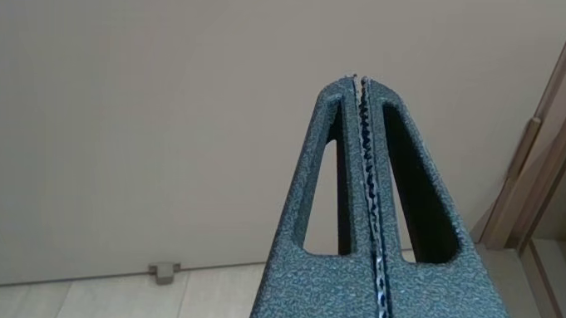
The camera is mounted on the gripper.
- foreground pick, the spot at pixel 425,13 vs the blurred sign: No blurred sign visible.
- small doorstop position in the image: 162,272
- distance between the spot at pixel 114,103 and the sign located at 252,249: No sign in this image.
